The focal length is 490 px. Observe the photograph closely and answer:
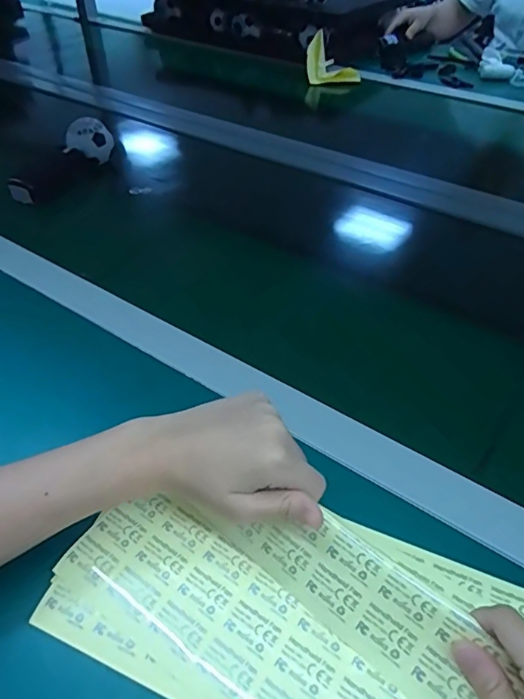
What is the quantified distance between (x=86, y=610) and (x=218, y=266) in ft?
1.956

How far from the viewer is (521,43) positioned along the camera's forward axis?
115.7 centimetres

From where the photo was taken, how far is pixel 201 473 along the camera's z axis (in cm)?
27.6

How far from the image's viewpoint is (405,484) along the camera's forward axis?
35.0 centimetres

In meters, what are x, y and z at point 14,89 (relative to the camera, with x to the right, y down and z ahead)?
(-0.638, -0.671, 1.261)

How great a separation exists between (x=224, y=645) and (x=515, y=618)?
0.150 m

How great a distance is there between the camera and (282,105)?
1197mm

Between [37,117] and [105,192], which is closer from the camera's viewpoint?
[105,192]

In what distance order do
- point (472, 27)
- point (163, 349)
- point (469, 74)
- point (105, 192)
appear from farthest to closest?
point (472, 27)
point (469, 74)
point (105, 192)
point (163, 349)

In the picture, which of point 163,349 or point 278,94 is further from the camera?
point 278,94

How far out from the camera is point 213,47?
47.04 inches

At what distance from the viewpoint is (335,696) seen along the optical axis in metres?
0.253

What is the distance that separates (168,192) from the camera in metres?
0.758

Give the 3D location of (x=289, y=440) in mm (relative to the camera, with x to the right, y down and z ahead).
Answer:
(16, 53, 284)

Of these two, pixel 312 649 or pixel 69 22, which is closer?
pixel 312 649

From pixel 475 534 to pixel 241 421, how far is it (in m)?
0.176

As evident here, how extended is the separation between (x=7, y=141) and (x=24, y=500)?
1.434 metres

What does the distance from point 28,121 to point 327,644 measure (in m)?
1.511

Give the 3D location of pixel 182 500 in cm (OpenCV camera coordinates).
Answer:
(-5.4, 10.1, 32.9)

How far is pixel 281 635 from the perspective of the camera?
273 millimetres

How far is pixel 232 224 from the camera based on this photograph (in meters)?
0.783

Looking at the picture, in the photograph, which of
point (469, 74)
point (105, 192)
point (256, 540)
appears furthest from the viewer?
point (469, 74)

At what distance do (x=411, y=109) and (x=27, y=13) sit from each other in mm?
1143
